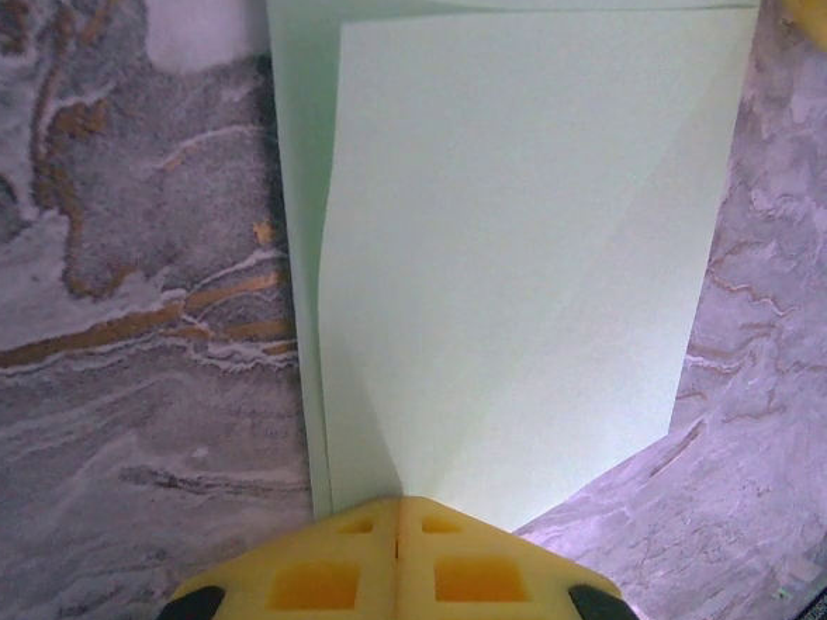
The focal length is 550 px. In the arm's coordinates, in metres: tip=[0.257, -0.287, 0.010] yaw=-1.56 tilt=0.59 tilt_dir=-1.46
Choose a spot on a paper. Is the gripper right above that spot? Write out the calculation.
Paper: at (518, 238)
Spot straight below the gripper: (389, 528)
Offset right in the image: about 0.025 m
Offset up in the image: about 0.047 m
Image right, in the arm's axes = (cos(yaw), sin(yaw)) = (cos(-1.56), sin(-1.56)) = (0.011, -1.000)
Image up, in the arm's axes = (-sin(yaw), cos(yaw)) = (1.000, 0.011)
Move = offset right * image right + offset up * image up = 0.025 * (0.011, -1.000) + 0.047 * (1.000, 0.011) = (0.047, -0.024) m
Target = tip + move = (0.257, -0.287) + (0.047, -0.024) = (0.304, -0.311) m
Length of the move = sqrt(0.047^2 + (-0.024)^2) = 0.053 m
Lined up (within 0.02 m)? 0.053 >= 0.02, so no
